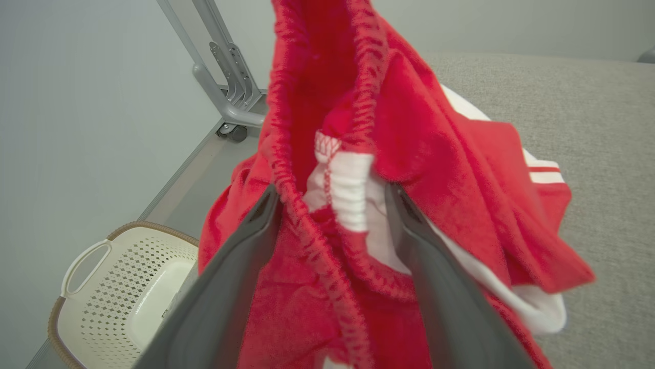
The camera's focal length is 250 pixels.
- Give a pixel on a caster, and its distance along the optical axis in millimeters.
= (238, 133), 796 mm
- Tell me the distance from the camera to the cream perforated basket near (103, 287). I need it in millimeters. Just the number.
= 491
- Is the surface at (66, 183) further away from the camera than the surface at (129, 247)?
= no
